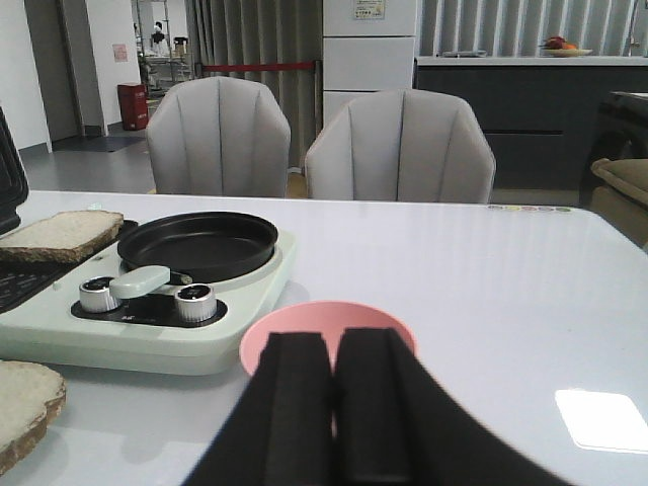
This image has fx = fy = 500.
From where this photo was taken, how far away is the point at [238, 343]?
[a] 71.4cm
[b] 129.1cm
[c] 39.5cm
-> [c]
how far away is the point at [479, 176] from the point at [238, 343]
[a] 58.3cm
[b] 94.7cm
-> [b]
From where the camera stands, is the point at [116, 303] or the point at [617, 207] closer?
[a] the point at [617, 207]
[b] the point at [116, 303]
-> [b]
